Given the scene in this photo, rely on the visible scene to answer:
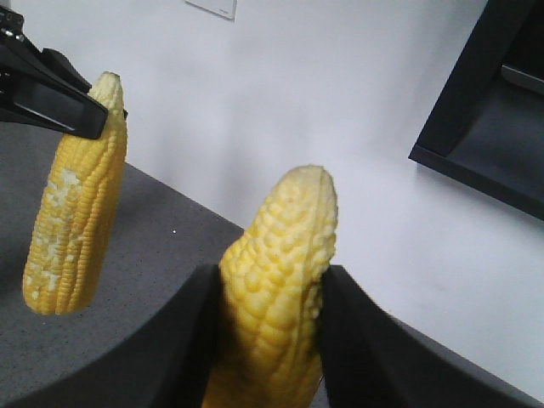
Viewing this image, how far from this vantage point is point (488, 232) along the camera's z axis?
546 millimetres

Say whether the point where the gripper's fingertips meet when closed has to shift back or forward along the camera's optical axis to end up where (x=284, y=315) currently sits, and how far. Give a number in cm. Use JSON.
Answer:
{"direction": "back", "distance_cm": 3.1}

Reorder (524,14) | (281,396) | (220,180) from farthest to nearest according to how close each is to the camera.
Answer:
(220,180)
(524,14)
(281,396)

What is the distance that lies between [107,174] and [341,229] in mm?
440

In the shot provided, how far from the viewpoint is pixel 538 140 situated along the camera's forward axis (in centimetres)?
42.0

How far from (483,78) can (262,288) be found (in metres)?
0.39

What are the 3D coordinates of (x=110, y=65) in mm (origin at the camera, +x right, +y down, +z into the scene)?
(-284, -225, 748)

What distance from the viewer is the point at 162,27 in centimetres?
65.6

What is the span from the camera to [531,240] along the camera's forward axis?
0.52 metres

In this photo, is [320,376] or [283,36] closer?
[320,376]

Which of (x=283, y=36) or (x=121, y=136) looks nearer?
(x=121, y=136)

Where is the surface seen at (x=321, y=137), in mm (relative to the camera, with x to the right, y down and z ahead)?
(73, -80, 605)

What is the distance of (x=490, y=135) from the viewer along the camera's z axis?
1.436 feet

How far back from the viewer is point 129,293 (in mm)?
623

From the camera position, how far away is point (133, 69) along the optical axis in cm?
72.5

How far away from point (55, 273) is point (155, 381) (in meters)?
0.27

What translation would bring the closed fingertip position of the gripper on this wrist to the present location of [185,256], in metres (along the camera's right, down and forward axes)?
(-0.143, 0.077, 0.580)

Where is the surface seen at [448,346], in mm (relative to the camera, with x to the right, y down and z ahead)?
(278, 242, 666)

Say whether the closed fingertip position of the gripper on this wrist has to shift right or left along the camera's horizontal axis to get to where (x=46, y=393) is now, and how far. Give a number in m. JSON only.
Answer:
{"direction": "left", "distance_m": 0.035}

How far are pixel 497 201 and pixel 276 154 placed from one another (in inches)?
12.28

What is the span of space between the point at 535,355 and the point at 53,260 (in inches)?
24.80

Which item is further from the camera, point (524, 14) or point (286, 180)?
point (524, 14)

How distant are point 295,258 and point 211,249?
633mm

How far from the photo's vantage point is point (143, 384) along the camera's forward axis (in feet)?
0.21

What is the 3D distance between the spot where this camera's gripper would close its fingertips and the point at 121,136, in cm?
21.9

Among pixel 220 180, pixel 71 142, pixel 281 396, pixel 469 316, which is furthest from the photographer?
pixel 220 180

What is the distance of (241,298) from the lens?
0.09 meters
